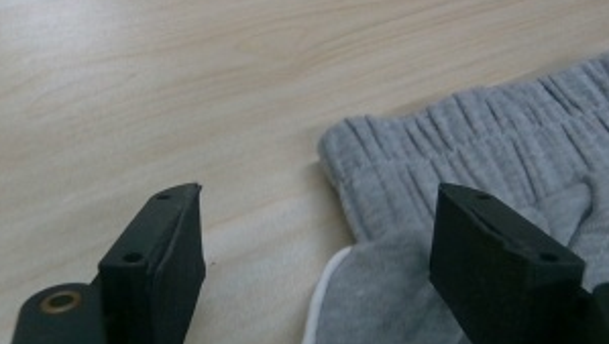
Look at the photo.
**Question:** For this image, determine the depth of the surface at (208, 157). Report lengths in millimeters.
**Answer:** 144

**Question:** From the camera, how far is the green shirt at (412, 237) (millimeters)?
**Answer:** Not found.

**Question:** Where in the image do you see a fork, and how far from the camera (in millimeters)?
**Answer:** Fork not found.

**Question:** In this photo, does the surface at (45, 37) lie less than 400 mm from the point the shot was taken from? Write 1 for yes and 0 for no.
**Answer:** 1

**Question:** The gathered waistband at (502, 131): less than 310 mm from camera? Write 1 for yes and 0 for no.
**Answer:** 1

